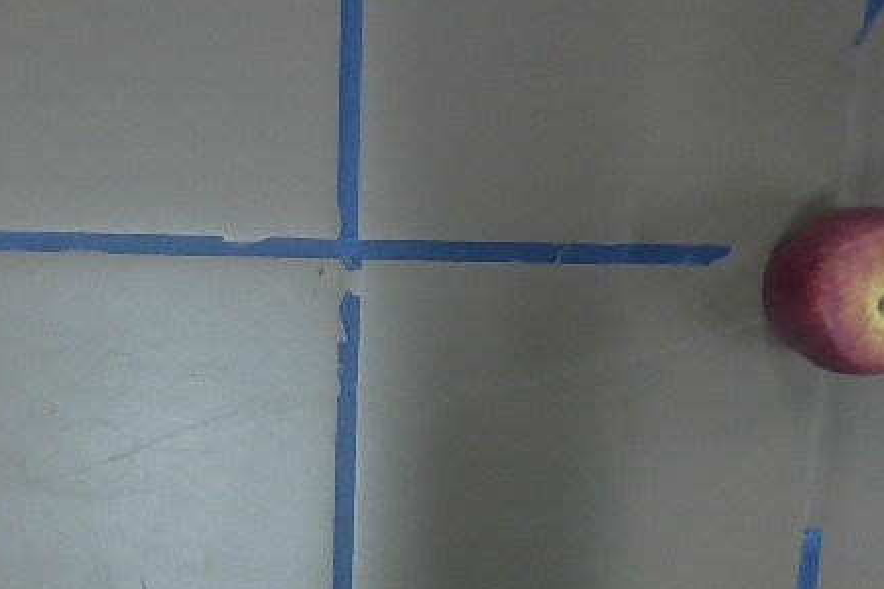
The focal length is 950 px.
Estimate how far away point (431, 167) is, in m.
0.449
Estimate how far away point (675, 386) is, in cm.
47.0
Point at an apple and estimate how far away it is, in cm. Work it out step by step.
Pixel: (866, 285)
Opposite edges: (865, 208), (865, 372)
Size in the image = 372 − 208 = 164 px
True size ≈ 7.3 cm
Depth = focal length × true size ÷ size in the image = 950 × 7.3 ÷ 164 = 42.3 cm
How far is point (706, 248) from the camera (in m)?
0.455
